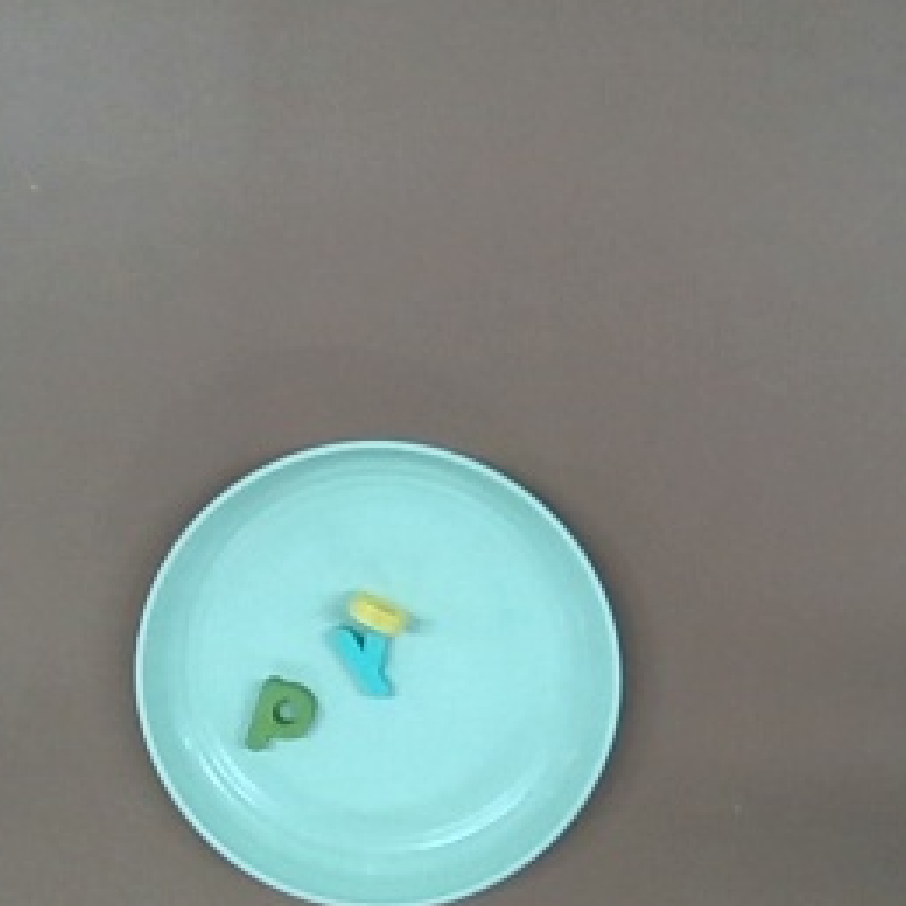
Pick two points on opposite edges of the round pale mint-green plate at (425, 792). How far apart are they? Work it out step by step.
Real span: about 19.7 cm
Edges: (138, 676), (617, 676)
Span in the image = 617 - 138 = 479 px
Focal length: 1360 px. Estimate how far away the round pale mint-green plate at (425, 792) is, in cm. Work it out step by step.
Depth = focal length * real span / span in the image = 1360 * 19.7 / 479 = 55.9 cm
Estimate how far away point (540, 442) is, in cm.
56.2
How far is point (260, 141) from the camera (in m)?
0.548
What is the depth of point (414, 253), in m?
0.552
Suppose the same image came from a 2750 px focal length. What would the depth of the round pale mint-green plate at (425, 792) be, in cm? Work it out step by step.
Depth = focal length * real span / span in the image = 2750 * 19.7 / 479 = 113.1 cm
